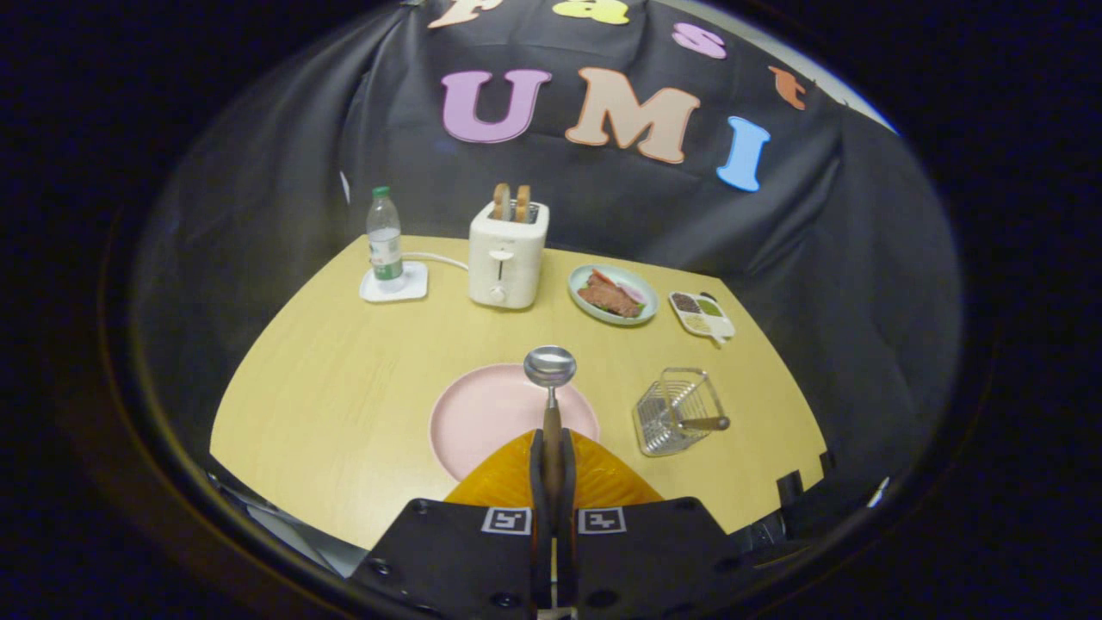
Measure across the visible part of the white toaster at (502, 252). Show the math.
True span ≈ 11.6 cm
Edge pixels: (469, 249), (541, 257)
Apparent span = sqrt((541 - 469)^2 + (257 - 249)^2) = 72 px
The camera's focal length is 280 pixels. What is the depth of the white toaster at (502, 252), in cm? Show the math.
Distance from the camera = focal length * true span / apparent span = 280 * 11.6 / 72 = 45.1 cm
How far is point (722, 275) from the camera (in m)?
0.883
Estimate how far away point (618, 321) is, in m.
0.521
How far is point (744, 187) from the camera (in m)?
0.668
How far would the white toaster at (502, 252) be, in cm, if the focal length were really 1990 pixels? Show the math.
Distance from the camera = focal length * true span / apparent span = 1990 * 11.6 / 72 = 320.6 cm
